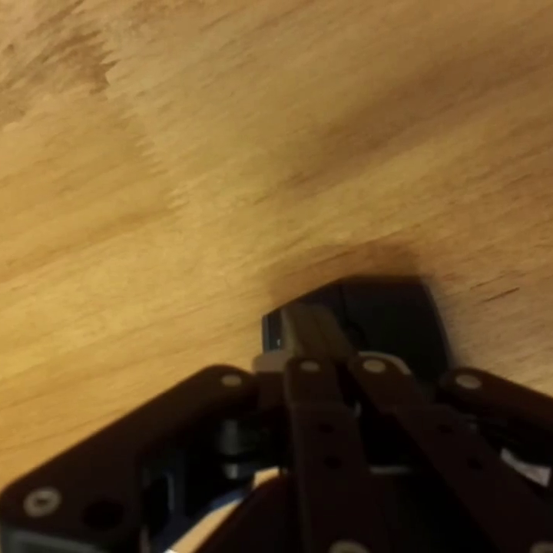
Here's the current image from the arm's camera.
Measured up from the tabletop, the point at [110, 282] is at 0.0 inches.
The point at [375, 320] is 0.7 inches above the tabletop.
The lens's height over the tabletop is 7.0 inches.
